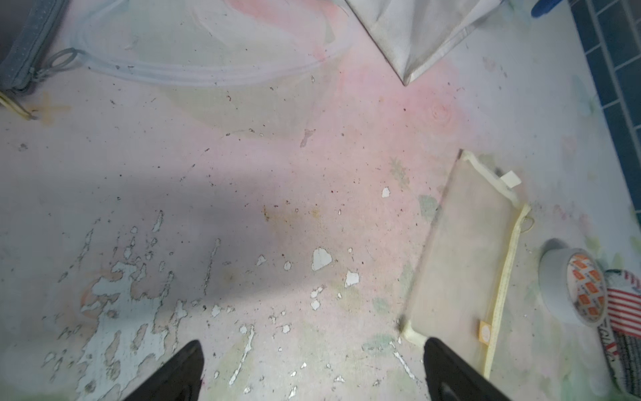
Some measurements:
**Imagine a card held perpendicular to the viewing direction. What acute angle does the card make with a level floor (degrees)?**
approx. 25 deg

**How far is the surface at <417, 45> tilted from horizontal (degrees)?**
approx. 77 deg

